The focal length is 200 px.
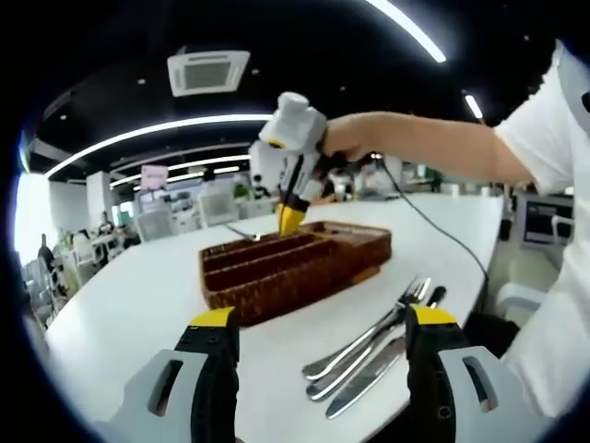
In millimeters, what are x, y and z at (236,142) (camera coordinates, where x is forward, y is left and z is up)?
(4009, 1816, 1963)

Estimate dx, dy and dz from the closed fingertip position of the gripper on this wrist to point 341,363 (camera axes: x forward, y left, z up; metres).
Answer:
(0.022, -0.027, -0.074)

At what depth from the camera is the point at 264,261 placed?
1.030ft

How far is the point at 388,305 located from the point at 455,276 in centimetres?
13.6

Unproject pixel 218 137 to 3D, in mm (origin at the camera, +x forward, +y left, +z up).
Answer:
(3727, 2191, 2040)

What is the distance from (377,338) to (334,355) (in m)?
0.049

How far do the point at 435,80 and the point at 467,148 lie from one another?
3424 mm

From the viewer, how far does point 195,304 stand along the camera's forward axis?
25.7 cm

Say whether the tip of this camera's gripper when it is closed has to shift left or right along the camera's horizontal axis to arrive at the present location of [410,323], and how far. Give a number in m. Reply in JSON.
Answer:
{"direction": "right", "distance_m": 0.057}

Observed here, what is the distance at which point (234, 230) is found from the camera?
0.855 m

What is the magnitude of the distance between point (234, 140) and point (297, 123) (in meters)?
4.556

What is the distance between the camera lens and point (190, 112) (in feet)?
7.713

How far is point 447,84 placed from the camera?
204.3cm

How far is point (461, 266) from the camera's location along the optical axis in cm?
27.0

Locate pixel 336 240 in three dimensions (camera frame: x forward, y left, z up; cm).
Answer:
(37.7, -4.2, -2.6)

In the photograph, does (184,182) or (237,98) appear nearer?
(237,98)

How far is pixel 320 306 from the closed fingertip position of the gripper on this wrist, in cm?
13.2

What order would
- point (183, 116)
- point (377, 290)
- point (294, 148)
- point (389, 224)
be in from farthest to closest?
point (183, 116), point (389, 224), point (377, 290), point (294, 148)

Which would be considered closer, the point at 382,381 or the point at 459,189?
the point at 382,381

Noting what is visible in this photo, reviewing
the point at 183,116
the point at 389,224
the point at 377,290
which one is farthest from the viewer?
the point at 183,116

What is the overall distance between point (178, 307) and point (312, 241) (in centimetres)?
31.3

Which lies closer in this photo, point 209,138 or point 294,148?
point 294,148

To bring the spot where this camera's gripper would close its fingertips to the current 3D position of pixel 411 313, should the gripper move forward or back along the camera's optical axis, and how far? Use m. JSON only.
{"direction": "back", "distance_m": 0.028}

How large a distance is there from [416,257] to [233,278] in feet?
1.096

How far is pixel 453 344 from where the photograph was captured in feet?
0.194

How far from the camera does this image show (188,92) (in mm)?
1711

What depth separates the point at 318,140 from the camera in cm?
23.8
